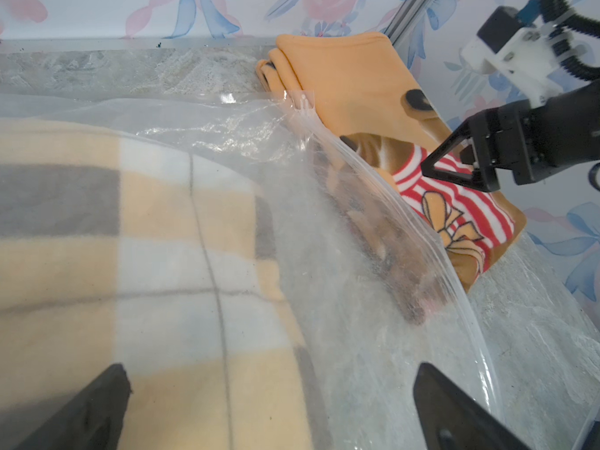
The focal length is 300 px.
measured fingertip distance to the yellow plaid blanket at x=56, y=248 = 13.4 cm
